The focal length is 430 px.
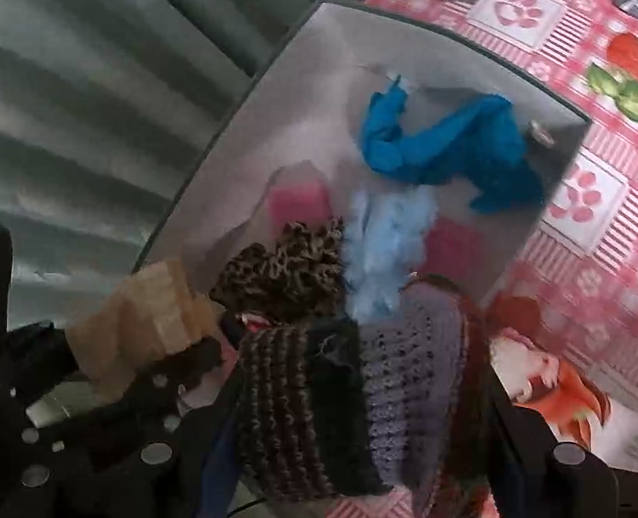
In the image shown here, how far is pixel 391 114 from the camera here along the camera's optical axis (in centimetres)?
30.1

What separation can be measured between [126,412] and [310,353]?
0.095 meters

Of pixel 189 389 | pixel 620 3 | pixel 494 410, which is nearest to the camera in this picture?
pixel 494 410

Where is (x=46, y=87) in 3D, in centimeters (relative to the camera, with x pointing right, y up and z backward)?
(-41.6, 25.3, -52.2)

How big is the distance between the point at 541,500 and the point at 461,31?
1.193 feet

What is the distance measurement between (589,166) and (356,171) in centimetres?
18.2

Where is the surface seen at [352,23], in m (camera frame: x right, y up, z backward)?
(0.020, 0.168, -0.277)

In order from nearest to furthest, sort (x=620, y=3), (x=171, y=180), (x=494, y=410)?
(x=494, y=410), (x=620, y=3), (x=171, y=180)

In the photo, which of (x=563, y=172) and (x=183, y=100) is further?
(x=183, y=100)

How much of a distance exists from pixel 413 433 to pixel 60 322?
91.5 cm

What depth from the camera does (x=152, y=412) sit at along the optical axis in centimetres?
15.2

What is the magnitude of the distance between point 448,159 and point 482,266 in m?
0.079

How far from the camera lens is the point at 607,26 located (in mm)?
274

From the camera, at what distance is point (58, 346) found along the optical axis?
17.8 cm

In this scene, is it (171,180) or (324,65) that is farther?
(171,180)

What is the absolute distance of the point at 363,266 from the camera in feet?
0.906

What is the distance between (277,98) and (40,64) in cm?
45.8

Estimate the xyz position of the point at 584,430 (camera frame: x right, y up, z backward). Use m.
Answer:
(0.148, -0.099, -0.198)

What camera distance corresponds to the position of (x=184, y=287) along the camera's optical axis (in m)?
0.192

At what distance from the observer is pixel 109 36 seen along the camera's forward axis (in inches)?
21.50

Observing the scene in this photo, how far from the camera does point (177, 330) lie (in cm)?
18.1

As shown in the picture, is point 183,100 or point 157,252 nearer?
point 157,252

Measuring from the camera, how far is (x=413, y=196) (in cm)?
28.2
